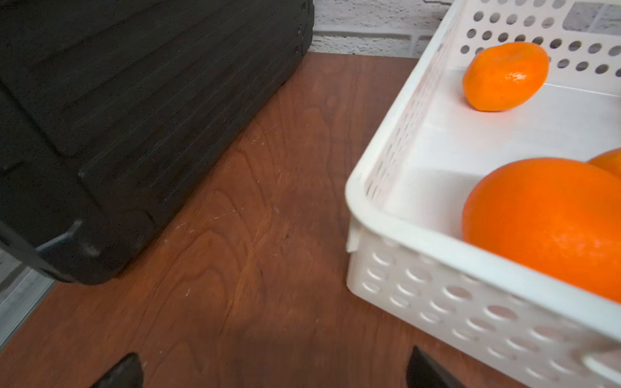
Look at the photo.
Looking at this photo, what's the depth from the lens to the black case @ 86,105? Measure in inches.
about 4.5 in
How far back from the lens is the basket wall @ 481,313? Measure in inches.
about 4.5 in
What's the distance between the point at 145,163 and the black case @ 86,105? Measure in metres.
about 0.042 m
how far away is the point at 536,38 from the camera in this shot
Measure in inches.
about 12.4 in
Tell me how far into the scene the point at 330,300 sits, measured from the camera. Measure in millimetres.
about 165 mm
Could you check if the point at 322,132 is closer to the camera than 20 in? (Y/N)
Y
